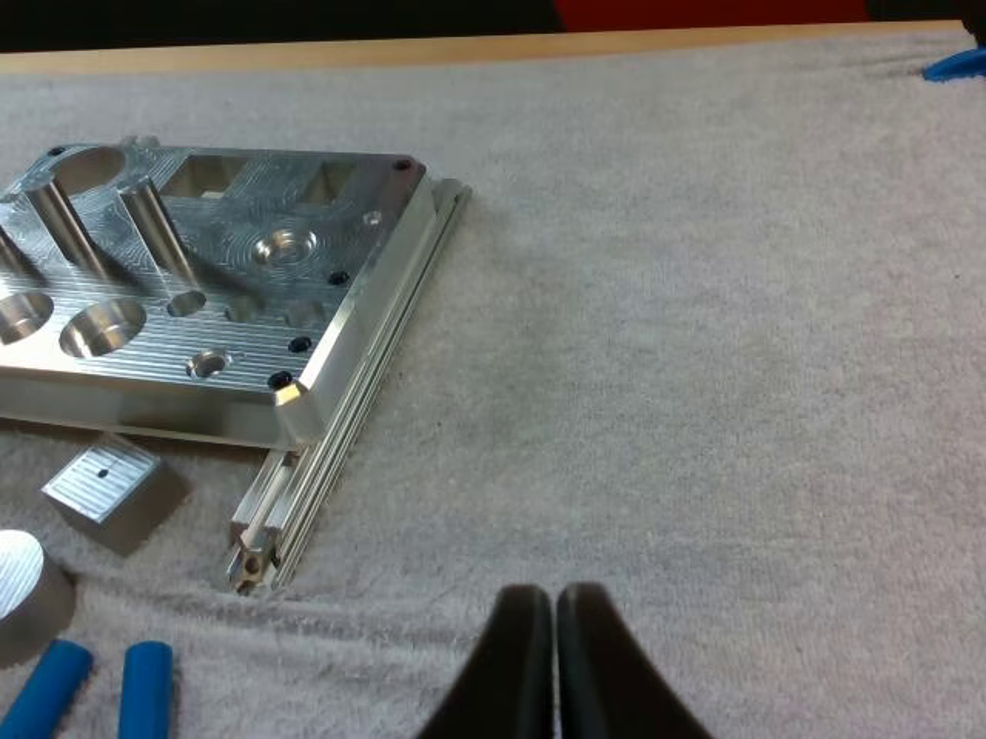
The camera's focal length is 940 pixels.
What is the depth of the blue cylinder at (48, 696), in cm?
35.2
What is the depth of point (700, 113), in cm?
61.0
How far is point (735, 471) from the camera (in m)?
0.41
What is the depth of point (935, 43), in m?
0.63
